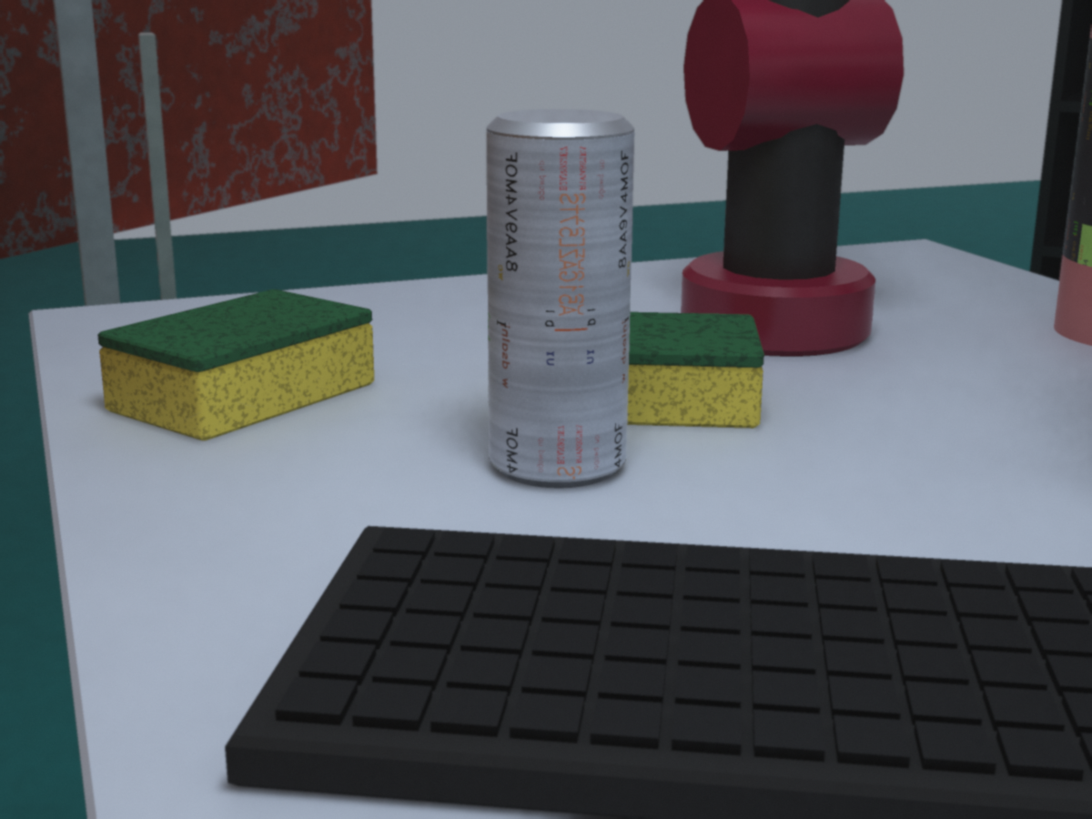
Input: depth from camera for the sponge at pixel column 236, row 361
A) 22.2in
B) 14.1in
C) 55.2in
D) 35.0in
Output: A)
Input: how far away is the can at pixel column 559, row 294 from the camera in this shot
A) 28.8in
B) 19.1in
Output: B)
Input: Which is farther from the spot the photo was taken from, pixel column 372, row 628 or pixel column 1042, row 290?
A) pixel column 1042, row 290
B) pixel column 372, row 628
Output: A)
